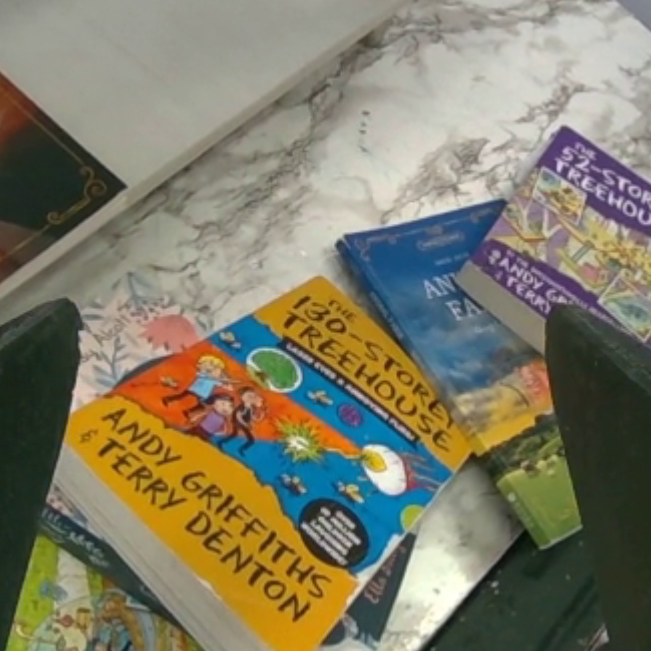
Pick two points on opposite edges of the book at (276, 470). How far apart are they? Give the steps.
Real span: about 12.8 cm
Opposite edges: (175, 358), (372, 576)
Apparent span = sqrt((372 - 175)^2 + (576 - 358)^2) = 294 px
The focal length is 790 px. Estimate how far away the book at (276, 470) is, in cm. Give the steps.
Depth = focal length * real span / apparent span = 790 * 12.8 / 294 = 34.4 cm
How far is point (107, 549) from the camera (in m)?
0.306
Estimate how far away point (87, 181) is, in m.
0.373
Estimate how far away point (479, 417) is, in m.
0.427
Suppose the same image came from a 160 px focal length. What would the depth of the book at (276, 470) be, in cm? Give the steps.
Depth = focal length * real span / apparent span = 160 * 12.8 / 294 = 7.0 cm
